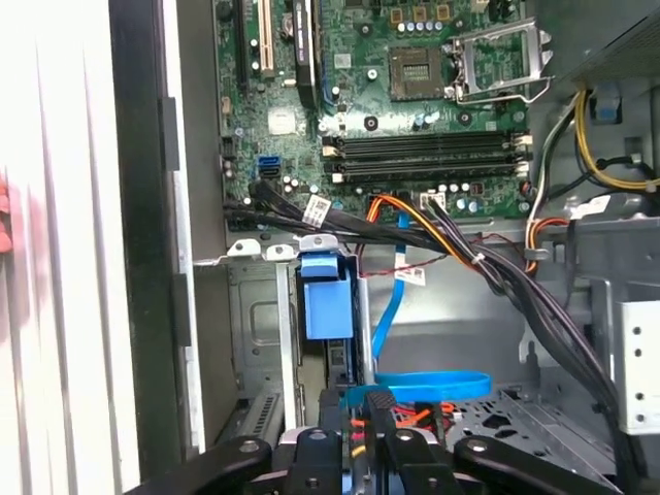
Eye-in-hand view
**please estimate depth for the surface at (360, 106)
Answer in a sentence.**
The surface at (360, 106) appears at a camera distance of 0.325 m.

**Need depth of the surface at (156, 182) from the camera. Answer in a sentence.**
Seen from the camera, the surface at (156, 182) lies at a depth of 0.170 m.

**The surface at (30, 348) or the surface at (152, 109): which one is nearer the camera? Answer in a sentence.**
Of the surface at (30, 348) and the surface at (152, 109), the camera is closer to the surface at (152, 109).

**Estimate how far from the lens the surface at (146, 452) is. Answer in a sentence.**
The depth of the surface at (146, 452) is 0.171 m.

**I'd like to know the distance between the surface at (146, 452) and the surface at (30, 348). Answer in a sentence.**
The surface at (146, 452) and the surface at (30, 348) sit about 0.253 m from each other.

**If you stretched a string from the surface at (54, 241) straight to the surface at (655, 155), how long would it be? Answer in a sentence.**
The vector from the surface at (54, 241) to the surface at (655, 155) has a length of 0.505 m.

